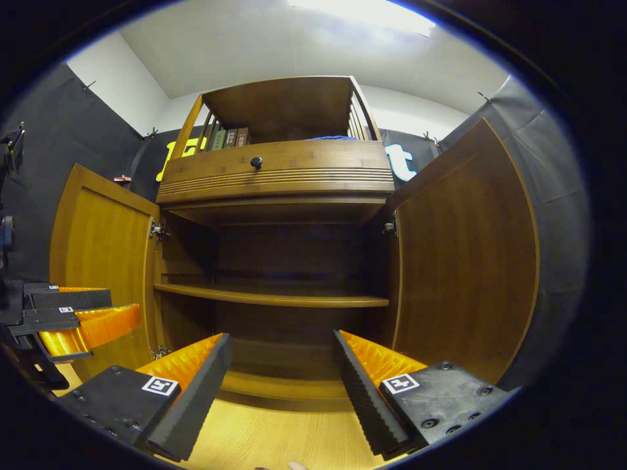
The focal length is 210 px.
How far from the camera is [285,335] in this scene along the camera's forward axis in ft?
2.200

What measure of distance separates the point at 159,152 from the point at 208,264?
88.1 cm

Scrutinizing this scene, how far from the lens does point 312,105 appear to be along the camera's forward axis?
708mm

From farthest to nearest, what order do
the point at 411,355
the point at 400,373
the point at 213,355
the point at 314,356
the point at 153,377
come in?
the point at 314,356, the point at 411,355, the point at 213,355, the point at 400,373, the point at 153,377

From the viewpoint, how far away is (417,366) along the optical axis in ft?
0.258

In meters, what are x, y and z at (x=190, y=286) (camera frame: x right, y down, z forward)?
(-0.316, 0.153, 0.461)

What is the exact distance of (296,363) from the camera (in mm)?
552

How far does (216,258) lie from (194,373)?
72.3 cm

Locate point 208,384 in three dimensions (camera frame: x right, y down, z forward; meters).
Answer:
(-0.051, 0.091, 0.073)

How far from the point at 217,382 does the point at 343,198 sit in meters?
0.389

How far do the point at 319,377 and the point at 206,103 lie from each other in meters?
1.188

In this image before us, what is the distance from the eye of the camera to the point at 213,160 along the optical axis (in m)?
0.433

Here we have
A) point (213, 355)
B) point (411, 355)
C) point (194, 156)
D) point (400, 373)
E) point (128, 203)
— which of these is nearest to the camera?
point (400, 373)

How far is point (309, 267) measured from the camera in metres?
0.731

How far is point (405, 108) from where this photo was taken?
168.1 cm

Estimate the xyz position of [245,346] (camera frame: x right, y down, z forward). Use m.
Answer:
(-0.239, 0.479, 0.657)

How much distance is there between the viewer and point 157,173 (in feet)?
2.836

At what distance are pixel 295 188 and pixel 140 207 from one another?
0.349 meters

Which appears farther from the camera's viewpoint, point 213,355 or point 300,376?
point 300,376

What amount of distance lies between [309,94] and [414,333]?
89.2cm

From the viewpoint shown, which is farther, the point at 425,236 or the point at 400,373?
the point at 425,236

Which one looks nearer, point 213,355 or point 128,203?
point 213,355

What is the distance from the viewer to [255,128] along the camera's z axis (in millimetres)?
836
